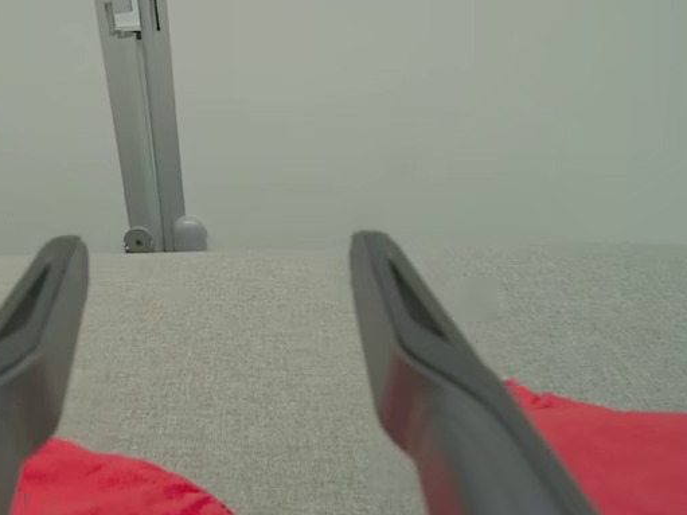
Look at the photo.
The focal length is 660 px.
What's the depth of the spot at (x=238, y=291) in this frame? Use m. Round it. 0.43 m
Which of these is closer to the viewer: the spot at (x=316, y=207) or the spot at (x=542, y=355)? the spot at (x=542, y=355)
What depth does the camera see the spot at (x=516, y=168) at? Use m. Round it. 0.78 m
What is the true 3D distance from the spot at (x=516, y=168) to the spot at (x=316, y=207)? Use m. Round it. 0.22 m
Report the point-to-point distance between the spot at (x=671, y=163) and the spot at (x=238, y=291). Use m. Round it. 0.56 m
